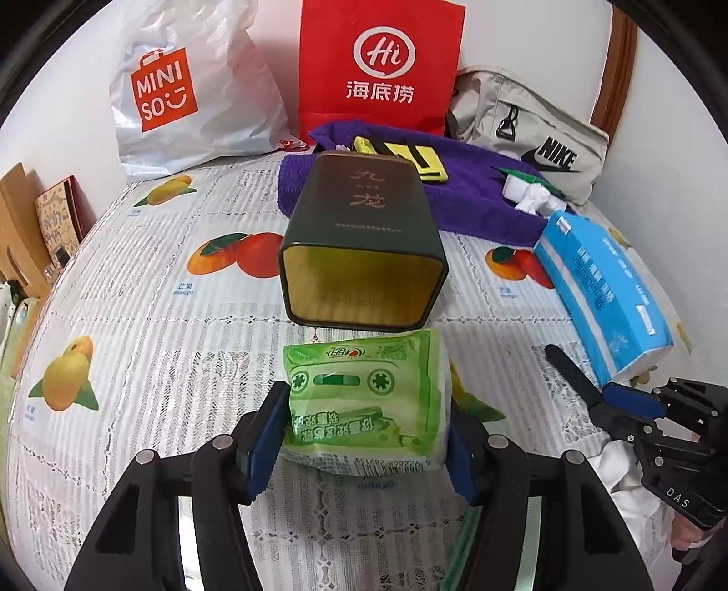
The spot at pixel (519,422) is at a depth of 5.4in.
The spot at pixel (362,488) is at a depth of 4.4in.
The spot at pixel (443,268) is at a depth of 5.0in.
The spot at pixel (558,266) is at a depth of 8.1in.
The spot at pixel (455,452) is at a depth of 3.2in.
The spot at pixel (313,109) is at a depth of 12.4in.
